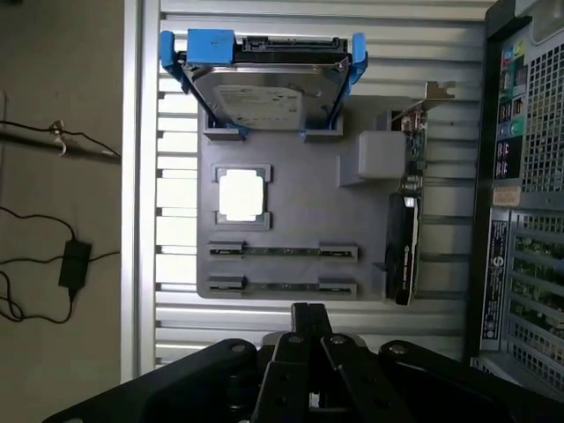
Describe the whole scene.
A grey fixture on a grooved metal surface holds a hard drive in a blue caddy, a bright square chip, two thin memory-like sticks and other computer parts. A black gripper reaches in from the bottom, and part of a computer case stands at the right. On the left, black cables and a power adapter lie on the brownish floor.

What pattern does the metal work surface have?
It has parallel grooves running across it.

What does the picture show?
A robot's gripper hangs over a grey fixture holding computer parts, with part of an open computer case at the right.

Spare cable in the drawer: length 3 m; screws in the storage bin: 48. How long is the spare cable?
The spare cable is 3 m long.

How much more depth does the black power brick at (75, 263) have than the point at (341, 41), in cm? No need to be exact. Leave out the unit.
101

